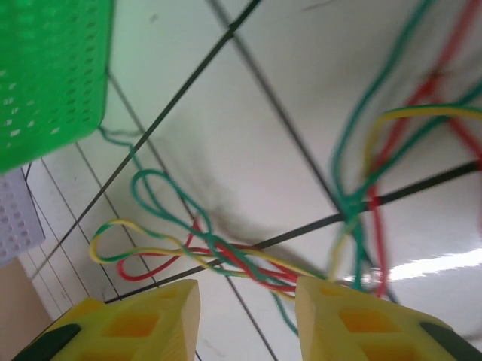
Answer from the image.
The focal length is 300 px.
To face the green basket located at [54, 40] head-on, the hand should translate 10.0 cm left and 7.0 cm up.
